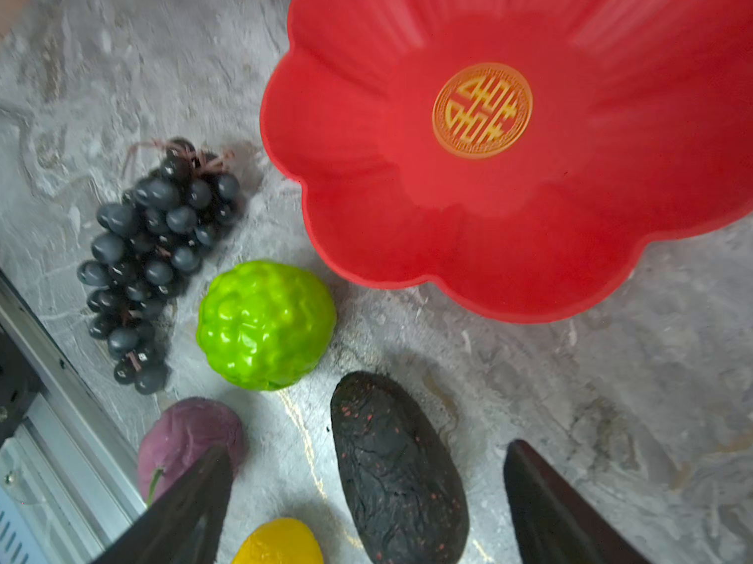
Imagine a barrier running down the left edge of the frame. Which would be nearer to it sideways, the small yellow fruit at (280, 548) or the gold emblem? the small yellow fruit
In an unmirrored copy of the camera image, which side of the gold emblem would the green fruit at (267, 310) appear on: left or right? left
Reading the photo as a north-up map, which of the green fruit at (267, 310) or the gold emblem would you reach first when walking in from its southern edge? the green fruit
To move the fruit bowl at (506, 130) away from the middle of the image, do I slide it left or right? right
